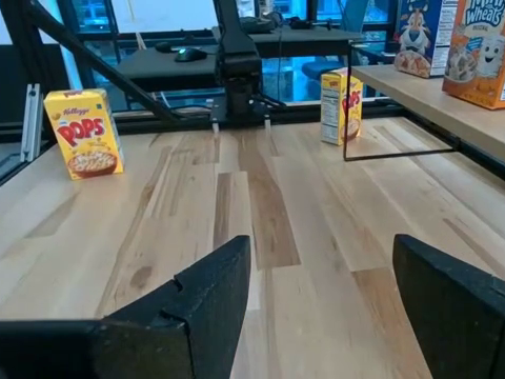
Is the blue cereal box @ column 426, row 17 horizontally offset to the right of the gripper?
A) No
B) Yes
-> B
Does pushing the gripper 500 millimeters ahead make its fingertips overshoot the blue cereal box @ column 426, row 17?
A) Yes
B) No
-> A
